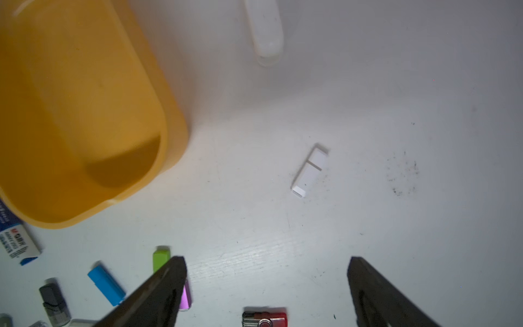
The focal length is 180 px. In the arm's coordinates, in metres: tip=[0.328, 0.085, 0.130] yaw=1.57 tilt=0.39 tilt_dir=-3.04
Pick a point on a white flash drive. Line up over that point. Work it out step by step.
White flash drive: pixel (309, 171)
Spot straight below the gripper: (266, 201)
Gap right in the image ~ 0.049 m
Gap up in the image ~ 0.032 m
Image right, in the arm's axes = (cos(yaw), sin(yaw)) = (cos(1.57), sin(1.57)) = (0.001, 1.000)
Image up, in the arm's axes = (-sin(yaw), cos(yaw)) = (-1.000, 0.001)
Move = gap right * image right + gap up * image up = 0.049 * (0.001, 1.000) + 0.032 * (-1.000, 0.001) = (-0.032, 0.049) m
New position = tip + move = (0.328, 0.085) + (-0.032, 0.049) = (0.296, 0.134) m
Length of the move = sqrt((-0.032)**2 + 0.049**2) = 0.059 m
Already lined up (within 0.02 m)? 0.059 >= 0.02, so no
